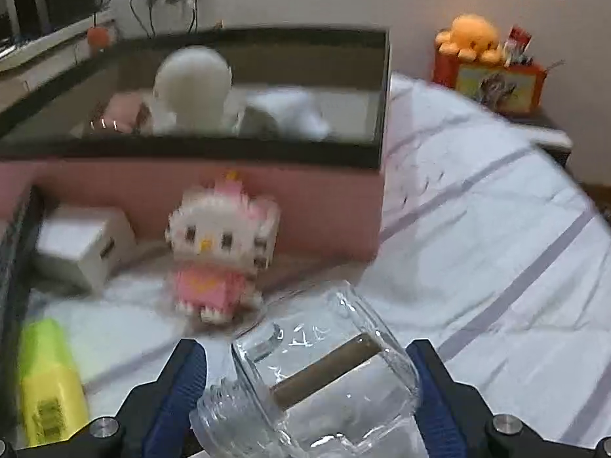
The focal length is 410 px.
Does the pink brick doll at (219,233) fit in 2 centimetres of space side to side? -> No
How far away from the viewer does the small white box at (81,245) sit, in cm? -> 16.6
